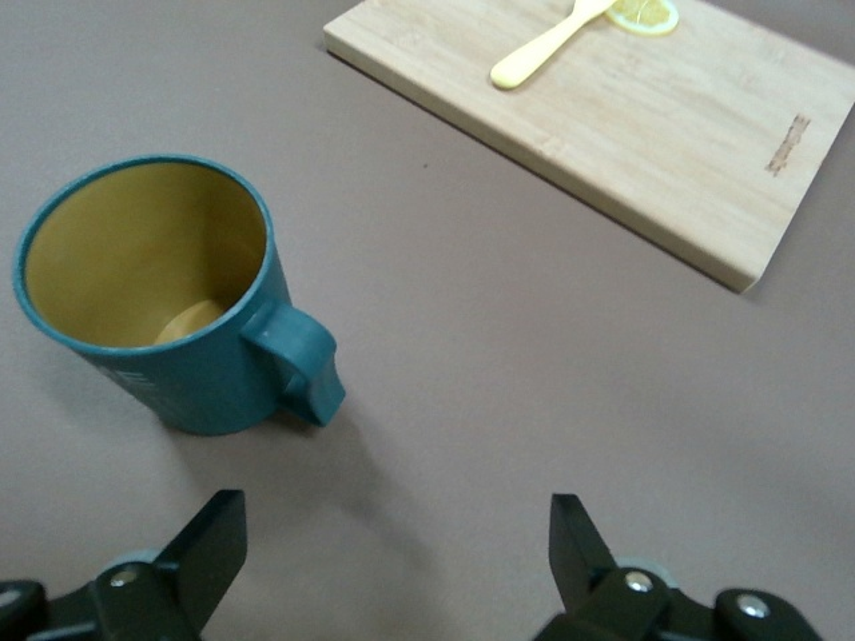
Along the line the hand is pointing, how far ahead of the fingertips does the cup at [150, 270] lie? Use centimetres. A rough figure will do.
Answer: 7cm
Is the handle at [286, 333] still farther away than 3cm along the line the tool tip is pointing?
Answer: Nope
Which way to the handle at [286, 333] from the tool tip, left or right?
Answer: Left
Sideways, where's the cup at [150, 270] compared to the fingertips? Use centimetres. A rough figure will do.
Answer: 11cm left
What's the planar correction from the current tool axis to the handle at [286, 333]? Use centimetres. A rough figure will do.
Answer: 4cm left; 6cm up
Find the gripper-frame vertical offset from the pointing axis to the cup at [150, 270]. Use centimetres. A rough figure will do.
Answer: 8cm up
